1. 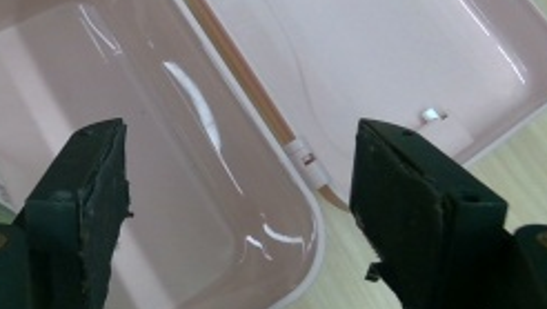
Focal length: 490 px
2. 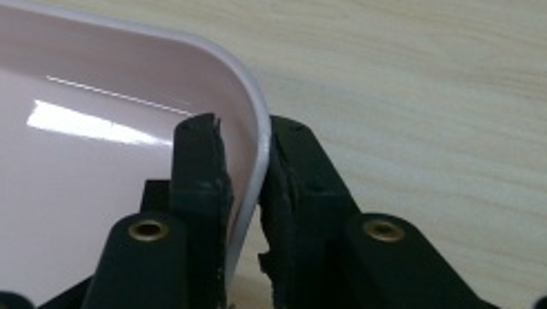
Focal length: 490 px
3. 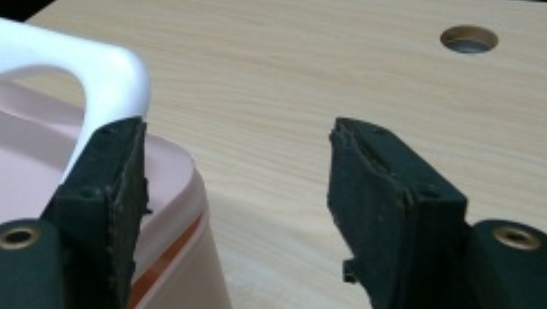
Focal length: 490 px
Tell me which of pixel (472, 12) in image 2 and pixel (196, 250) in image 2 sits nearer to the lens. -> That's pixel (196, 250) in image 2.
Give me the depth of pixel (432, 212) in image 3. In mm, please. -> 73 millimeters or so.
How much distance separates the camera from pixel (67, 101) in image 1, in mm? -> I'd say 287 millimeters.
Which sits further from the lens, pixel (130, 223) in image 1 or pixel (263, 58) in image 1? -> Farther: pixel (130, 223) in image 1
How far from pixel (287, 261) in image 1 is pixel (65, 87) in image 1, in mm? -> That's roughly 189 millimeters.
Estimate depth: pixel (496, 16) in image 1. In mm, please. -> About 269 millimeters from the camera.
